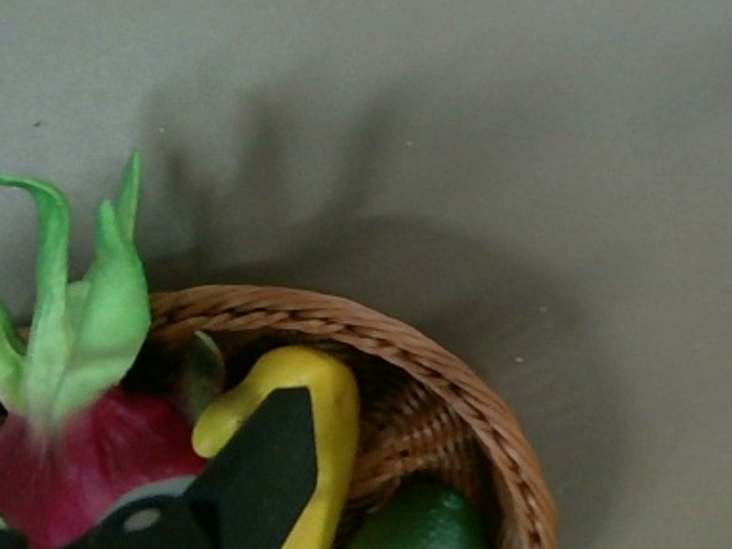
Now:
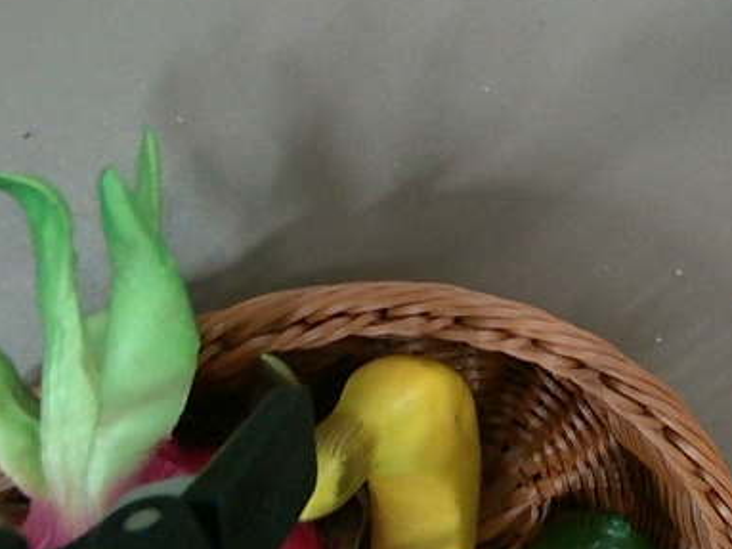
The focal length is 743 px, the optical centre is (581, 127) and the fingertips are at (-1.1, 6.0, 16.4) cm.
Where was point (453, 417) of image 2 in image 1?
[335, 399]
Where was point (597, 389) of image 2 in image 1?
[447, 395]
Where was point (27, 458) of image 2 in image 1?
[11, 383]
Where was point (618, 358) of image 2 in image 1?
[467, 374]
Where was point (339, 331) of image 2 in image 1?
[258, 322]
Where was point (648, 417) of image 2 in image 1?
[483, 422]
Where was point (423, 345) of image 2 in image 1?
[321, 340]
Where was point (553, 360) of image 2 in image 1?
[417, 368]
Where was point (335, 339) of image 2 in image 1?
[254, 327]
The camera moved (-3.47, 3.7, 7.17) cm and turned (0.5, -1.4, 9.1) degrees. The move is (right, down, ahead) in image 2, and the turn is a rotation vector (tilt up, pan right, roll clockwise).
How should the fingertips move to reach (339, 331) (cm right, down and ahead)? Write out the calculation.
Same point in image 1: (258, 322)
Lens distortion: small
Corrected for the turn = (258, 322) rotated by (-0.5, 1.4, -9.1) degrees = (313, 374)
Shift in y = 374 - 331 = 43 px
Pixels from centre = 374 - 127 = 247 px
Depth = (focal length × move down - pixels from centre × move ahead) / shift = (743 × 3.7 - 247 × 7.17) / 43 = (2749.1 - 1770.99) / 43 = 978.11 / 43 = 22.7 cm
Right of the camera = (x - centre x) × depth / focal length = (339 - 581) × 22.7 / 743 = -7.4 cm
Down from the camera = (y - centre y) × depth / focal length = (331 - 127) × 22.7 / 743 = 6.2 cm
From the fingertips = (right, down, depth) - fingertips = (-7.4, 6.2, 22.7) - (-1.1, 6.0, 16.4) = (-6.3, 0.2, 6.3) cm
Is that point where the fingertips would close? no
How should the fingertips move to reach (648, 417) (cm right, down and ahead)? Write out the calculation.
Same point in image 1: (483, 422)
Lens distortion: small
Corrected for the turn = (483, 422) rotated by (-0.5, 1.4, -9.1) degrees = (549, 439)
Shift in x = 549 - 648 = -99 px
Pixels from centre = 549 - 581 = -32 px
Depth = (focal length × move right - pixels from centre × move ahead) / shift = (743 × (-3.47) - (-32) × 7.17) / (-99) = (-2578.21 - (-229.44)) / (-99) = -2348.77 / (-99) = 23.7 cm
Right of the camera = (x - centre x) × depth / focal length = (648 - 581) × 23.7 / 743 = 2.1 cm
Down from the camera = (y - centre y) × depth / focal length = (417 - 127) × 23.7 / 743 = 9.3 cm
From the fingertips = (right, down, depth) - fingertips = (2.1, 9.3, 23.7) - (-1.1, 6.0, 16.4) = (3.2, 3.3, 7.3) cm
Is that point where the fingertips would close? no
